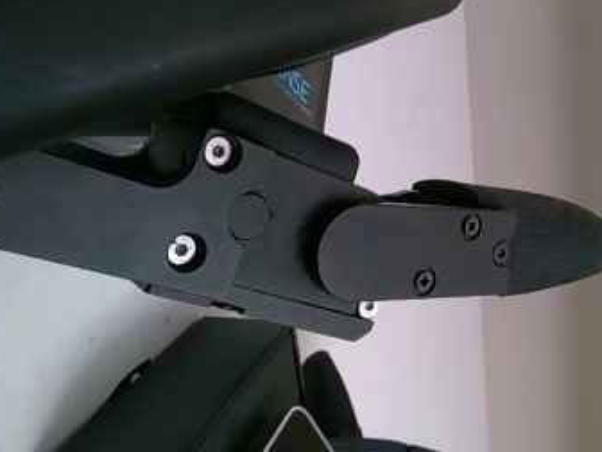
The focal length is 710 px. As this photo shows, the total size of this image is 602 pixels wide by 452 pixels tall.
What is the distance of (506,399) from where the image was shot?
0.660 m

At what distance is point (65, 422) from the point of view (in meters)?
0.194

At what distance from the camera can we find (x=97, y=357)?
20.1cm

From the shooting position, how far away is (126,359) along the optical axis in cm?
21.1

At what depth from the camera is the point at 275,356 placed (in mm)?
216

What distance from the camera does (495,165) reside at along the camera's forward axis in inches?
22.11

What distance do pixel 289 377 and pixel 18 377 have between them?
0.256ft

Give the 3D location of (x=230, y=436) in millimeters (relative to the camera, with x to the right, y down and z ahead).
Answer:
(-18, 55, 195)

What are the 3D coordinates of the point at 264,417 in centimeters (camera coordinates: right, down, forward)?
(-1.0, 5.4, 21.2)

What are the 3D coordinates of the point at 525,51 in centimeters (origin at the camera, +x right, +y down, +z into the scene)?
(17.2, -13.3, 51.2)

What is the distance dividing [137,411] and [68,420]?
0.054 ft

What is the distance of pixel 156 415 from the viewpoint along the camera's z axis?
19.5 cm

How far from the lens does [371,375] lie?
0.396m

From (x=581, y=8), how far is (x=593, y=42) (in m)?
0.027

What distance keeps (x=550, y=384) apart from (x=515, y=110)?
0.866ft

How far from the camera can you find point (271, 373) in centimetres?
21.4
